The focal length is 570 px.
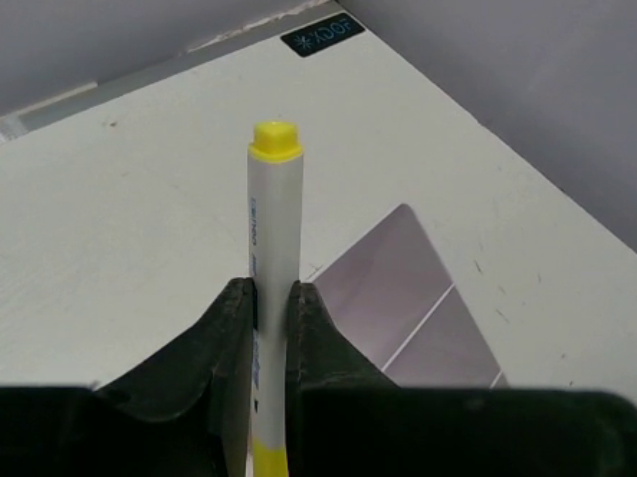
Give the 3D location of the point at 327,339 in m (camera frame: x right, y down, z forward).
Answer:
(0.001, 0.018, 0.102)

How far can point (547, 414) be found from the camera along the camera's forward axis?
0.034 m

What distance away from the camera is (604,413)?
3.4cm

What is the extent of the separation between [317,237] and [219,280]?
8.8cm

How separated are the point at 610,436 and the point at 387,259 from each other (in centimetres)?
27.2

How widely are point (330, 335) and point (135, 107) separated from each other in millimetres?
385

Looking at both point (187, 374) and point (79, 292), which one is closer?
point (187, 374)

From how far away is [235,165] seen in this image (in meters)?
0.440

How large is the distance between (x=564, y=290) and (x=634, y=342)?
0.071m

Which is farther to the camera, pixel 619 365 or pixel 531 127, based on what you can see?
pixel 531 127

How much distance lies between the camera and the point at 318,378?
0.084m

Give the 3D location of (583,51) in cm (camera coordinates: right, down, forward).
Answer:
(25.4, -18.0, 54.7)

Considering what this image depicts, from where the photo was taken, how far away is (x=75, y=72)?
1.435 ft

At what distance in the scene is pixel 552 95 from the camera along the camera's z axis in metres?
0.583

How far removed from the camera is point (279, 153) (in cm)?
12.6

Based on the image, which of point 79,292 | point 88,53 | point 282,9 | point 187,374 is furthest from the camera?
point 282,9

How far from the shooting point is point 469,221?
1.636 feet

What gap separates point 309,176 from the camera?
0.462 meters

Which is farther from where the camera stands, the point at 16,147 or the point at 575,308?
the point at 575,308

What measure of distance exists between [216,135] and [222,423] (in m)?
0.388

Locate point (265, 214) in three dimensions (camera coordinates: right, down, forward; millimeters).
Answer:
(-12, -5, 130)

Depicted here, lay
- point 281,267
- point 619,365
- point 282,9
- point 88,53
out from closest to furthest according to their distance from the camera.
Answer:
point 281,267, point 88,53, point 619,365, point 282,9

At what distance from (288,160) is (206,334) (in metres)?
0.044
